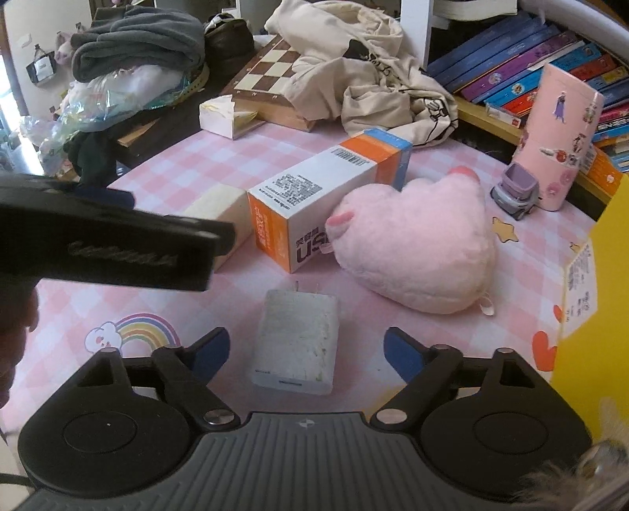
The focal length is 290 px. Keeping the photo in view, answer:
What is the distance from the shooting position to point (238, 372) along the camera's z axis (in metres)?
0.159

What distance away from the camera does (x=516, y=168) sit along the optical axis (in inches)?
9.17

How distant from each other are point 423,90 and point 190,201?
0.302 metres

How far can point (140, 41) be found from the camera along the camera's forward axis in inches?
10.66

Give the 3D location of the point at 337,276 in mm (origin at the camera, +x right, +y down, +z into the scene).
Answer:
(22, 10, 202)

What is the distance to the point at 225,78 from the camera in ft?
1.264

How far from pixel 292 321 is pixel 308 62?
30.3cm

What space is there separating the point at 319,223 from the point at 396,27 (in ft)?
1.034

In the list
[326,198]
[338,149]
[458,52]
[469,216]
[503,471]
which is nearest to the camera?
[503,471]

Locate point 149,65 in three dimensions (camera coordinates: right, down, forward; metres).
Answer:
(-0.222, -0.283, 0.307)

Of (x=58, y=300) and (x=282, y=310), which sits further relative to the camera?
(x=58, y=300)

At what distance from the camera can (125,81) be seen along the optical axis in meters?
0.293

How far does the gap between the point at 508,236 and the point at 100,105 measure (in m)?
0.480

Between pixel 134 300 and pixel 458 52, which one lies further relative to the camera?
pixel 458 52

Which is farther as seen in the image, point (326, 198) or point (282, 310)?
point (326, 198)

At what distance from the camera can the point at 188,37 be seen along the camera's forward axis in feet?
1.009

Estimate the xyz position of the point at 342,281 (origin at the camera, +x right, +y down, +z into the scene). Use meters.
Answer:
(0.026, 0.013, 0.199)

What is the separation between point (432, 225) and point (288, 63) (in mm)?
332

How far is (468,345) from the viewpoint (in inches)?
6.45

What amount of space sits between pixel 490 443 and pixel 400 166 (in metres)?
0.229

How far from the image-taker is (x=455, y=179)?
0.146 m

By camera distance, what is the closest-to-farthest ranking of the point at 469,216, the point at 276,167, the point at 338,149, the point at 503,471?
the point at 503,471 < the point at 469,216 < the point at 338,149 < the point at 276,167

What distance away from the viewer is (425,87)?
0.293 metres
